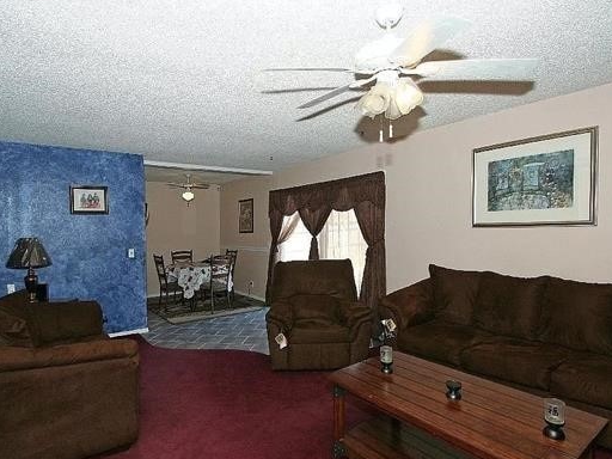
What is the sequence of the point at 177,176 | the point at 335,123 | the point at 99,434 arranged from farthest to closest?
1. the point at 177,176
2. the point at 335,123
3. the point at 99,434

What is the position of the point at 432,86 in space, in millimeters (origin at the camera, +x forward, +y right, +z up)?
(2989, 1035, 1172)

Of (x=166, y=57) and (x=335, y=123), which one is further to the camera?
(x=335, y=123)

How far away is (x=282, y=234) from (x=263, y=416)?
4154mm

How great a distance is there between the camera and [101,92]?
291cm

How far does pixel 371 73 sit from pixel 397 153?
116 inches

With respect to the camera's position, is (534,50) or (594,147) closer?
(534,50)

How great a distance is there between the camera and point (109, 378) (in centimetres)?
227

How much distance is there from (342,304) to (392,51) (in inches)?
117

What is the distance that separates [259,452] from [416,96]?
2386mm

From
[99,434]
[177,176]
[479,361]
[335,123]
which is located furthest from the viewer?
[177,176]

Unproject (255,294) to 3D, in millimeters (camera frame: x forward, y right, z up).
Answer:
(7577, -1088, -1393)

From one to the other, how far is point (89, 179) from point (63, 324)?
227 cm

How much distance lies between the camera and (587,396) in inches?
91.9

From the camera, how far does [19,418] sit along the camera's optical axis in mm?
2012

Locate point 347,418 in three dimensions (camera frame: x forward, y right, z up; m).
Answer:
(2.78, 0.32, -1.49)

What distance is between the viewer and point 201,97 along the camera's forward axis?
3.05m

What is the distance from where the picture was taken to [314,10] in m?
1.87

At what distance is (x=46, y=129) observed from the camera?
392cm

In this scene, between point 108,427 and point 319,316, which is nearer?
point 108,427

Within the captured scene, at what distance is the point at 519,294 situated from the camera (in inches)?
128

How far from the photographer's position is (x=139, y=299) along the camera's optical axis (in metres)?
5.27

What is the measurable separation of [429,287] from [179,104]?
309 cm
